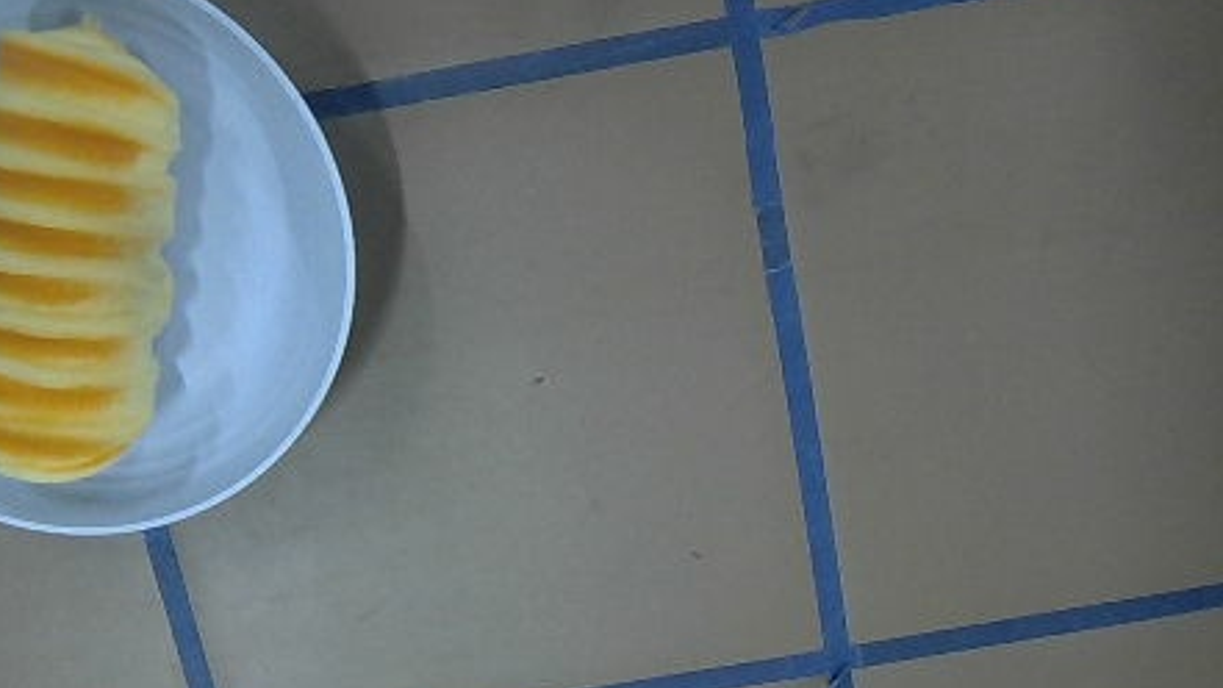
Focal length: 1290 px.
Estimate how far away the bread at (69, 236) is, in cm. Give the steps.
Real size ≈ 15.7 cm
Endpoints: (47, 484), (89, 20)
Size in the image = √((89 - 47)² + (484 - 20)²) = 466 px
Distance = focal length × real size / size in the image = 1290 × 15.7 / 466 = 43.5 cm
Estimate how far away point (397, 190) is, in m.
0.46
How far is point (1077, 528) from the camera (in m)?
0.49
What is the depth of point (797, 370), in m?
0.47
